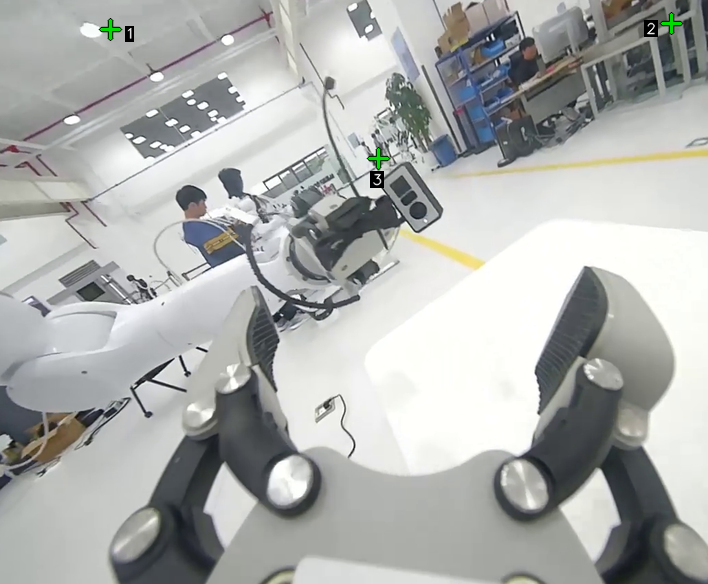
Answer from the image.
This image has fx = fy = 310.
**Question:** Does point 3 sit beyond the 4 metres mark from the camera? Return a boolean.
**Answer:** True

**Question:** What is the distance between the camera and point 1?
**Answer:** Around 5.23 metres.

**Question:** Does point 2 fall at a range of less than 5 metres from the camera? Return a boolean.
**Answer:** True

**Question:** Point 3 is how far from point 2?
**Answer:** Around 5.00 metres.

